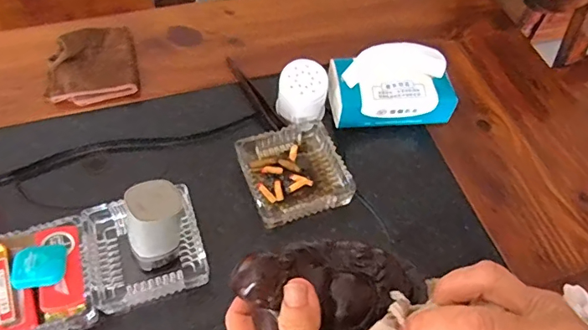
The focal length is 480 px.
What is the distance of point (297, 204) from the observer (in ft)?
1.889

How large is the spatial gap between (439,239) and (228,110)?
0.327m

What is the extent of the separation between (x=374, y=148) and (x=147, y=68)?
0.350 metres

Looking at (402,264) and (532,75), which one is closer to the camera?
(402,264)

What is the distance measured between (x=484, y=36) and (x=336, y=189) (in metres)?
0.388

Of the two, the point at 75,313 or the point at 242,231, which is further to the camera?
the point at 242,231

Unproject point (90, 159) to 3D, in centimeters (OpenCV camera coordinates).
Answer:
(-26.7, -0.7, 63.1)

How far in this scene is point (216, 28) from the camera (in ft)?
2.581

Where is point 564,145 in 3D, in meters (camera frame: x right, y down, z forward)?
(0.371, -0.027, 0.662)

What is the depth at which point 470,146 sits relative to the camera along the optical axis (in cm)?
65.8

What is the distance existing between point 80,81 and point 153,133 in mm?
124

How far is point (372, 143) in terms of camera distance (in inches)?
25.65

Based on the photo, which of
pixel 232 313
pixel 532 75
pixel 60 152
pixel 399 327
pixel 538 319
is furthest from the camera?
pixel 532 75

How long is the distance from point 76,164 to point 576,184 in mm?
651

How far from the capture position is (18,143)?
627mm

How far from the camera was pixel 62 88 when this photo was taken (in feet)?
2.178

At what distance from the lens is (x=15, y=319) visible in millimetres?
478

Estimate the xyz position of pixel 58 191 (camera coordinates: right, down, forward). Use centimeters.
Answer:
(-29.2, 3.3, 59.8)

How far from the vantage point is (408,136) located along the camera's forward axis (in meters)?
0.669

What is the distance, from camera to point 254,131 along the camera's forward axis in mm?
658

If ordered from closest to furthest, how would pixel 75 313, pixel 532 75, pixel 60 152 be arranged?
pixel 75 313 < pixel 60 152 < pixel 532 75

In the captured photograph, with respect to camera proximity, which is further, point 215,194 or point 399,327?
point 215,194

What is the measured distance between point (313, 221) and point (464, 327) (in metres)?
0.371
